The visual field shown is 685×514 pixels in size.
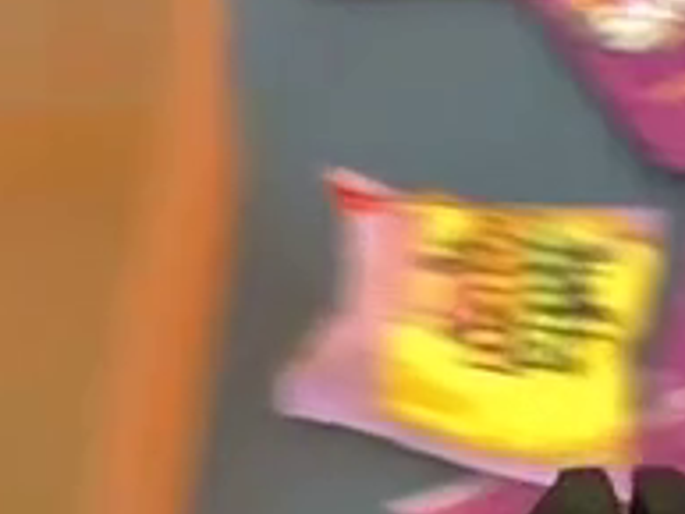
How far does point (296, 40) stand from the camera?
315 millimetres

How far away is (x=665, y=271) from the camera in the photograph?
27.3 cm

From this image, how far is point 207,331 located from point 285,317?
0.019m

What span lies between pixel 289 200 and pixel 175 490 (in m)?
0.080

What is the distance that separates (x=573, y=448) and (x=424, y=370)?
3.7 cm

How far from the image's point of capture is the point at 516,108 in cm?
29.9

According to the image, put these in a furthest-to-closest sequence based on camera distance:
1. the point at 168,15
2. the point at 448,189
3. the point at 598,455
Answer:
the point at 448,189 → the point at 168,15 → the point at 598,455

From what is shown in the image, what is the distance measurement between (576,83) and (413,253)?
80 millimetres

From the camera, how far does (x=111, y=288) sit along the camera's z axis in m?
0.288

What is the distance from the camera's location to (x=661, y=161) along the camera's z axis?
0.285m

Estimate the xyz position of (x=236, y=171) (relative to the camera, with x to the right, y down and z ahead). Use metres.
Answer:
(-0.026, -0.021, 0.300)

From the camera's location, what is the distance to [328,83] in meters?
0.308

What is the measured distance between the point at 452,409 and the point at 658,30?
0.397 feet

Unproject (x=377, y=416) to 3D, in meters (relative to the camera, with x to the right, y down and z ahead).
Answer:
(0.009, 0.036, 0.256)

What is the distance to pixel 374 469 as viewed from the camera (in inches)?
10.28

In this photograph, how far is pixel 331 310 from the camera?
28.0 cm

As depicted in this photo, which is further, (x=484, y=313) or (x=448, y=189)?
(x=448, y=189)

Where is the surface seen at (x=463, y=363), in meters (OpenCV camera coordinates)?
(0.027, 0.023, 0.251)

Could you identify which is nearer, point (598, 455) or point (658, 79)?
point (598, 455)

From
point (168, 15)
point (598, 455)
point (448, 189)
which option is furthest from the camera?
point (448, 189)

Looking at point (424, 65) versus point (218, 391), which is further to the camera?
point (424, 65)

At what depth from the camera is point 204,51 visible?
24.5 cm
